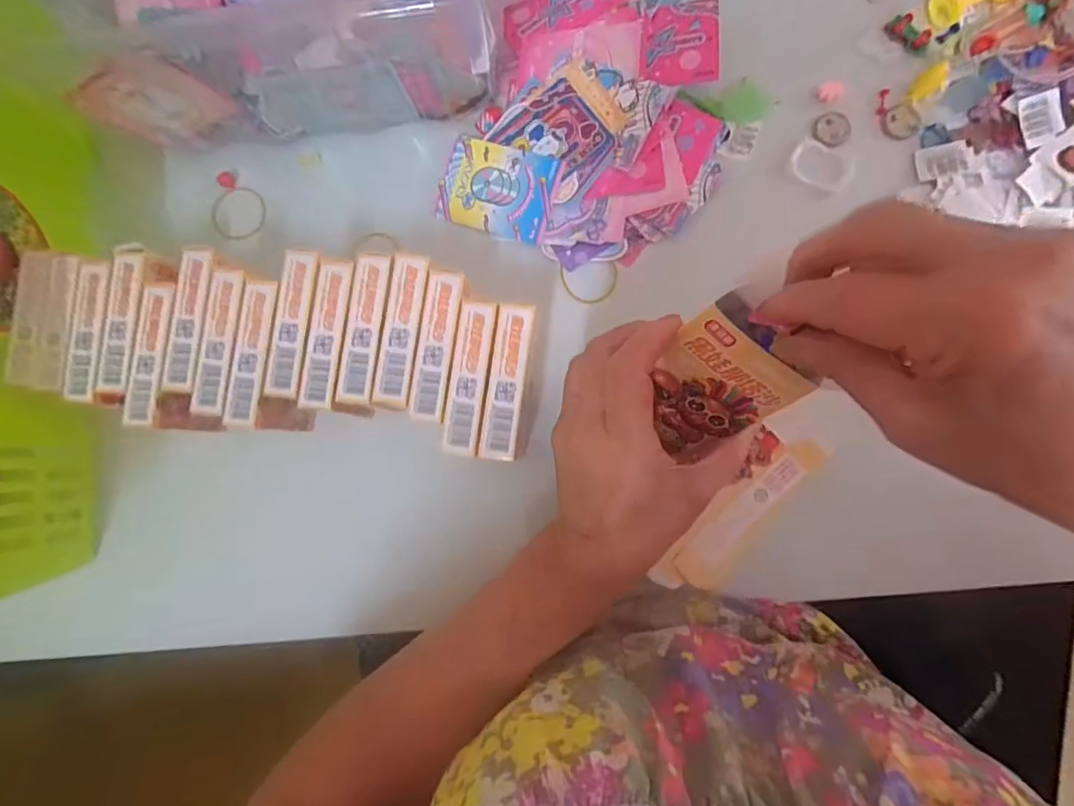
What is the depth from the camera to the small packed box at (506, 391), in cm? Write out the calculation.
Edge pixels: (518, 304), (495, 460)
Real size across the view ≈ 9.9 cm
Apparent size = √((518 − 495)² + (460 − 304)²) = 158 px
Focal length ≈ 500 px
Depth = focal length × real size ÷ apparent size = 500 × 9.9 ÷ 158 = 31.3 cm
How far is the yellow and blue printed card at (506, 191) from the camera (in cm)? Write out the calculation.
Edge pixels: (443, 174), (549, 206)
Real size across the view ≈ 7.9 cm
Apparent size = √((549 − 443)² + (206 − 174)²) = 111 px
Depth = focal length × real size ÷ apparent size = 500 × 7.9 ÷ 111 = 35.6 cm
